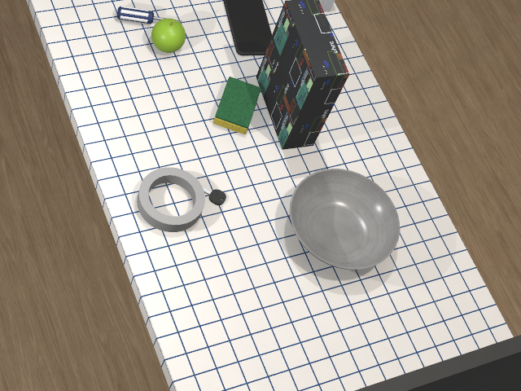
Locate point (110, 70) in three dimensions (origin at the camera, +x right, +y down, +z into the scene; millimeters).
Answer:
(-258, -214, 1713)

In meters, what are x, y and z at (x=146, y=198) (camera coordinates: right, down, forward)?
(-0.180, 0.004, 1.572)

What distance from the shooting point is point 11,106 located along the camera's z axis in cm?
242.1

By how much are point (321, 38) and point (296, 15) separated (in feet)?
0.186

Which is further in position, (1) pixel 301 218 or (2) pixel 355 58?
(2) pixel 355 58

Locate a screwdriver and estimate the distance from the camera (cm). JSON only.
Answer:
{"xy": [137, 15], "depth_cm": 176.3}

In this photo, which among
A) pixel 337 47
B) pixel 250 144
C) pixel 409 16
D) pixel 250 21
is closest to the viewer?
pixel 337 47

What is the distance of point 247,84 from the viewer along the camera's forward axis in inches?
68.42

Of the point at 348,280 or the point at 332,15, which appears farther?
the point at 332,15

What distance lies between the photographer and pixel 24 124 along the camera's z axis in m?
2.403

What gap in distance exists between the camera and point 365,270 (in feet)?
5.347

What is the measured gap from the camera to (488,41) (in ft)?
9.620

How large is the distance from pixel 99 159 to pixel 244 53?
13.88 inches

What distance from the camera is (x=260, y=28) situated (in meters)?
1.834

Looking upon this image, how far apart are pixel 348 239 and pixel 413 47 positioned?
1329mm

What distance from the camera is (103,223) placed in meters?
2.316

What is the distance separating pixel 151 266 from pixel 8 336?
71.5 centimetres

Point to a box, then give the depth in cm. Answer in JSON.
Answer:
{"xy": [301, 73], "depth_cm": 159.3}

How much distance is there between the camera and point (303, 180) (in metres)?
1.633
